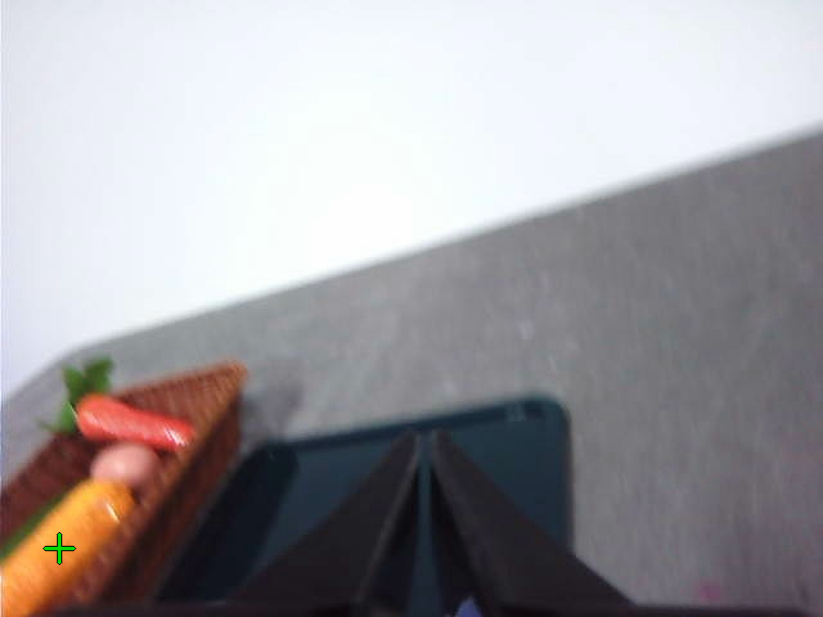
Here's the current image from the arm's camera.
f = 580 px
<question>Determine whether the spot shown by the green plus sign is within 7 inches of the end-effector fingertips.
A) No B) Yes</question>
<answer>A)</answer>
